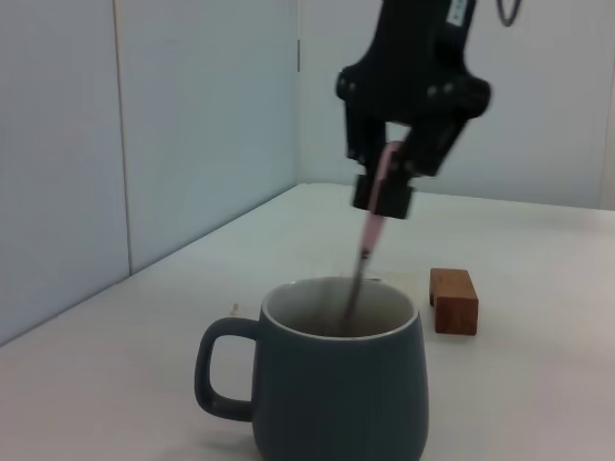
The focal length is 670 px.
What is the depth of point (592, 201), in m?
0.869
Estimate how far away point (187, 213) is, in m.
0.725
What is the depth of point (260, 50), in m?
0.844
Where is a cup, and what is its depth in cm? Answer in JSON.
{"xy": [336, 384], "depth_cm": 31.0}
